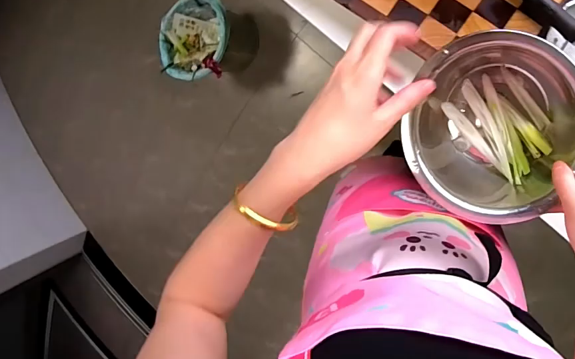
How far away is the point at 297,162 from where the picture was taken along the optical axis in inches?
12.62

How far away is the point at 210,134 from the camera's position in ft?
4.596

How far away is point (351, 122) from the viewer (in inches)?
12.03

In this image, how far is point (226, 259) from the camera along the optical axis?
34.9 centimetres

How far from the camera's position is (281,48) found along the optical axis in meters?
1.305

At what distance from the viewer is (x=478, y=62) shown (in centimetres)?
37.7

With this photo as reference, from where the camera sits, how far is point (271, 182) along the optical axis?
0.332 metres

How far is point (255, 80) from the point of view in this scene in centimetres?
132.3
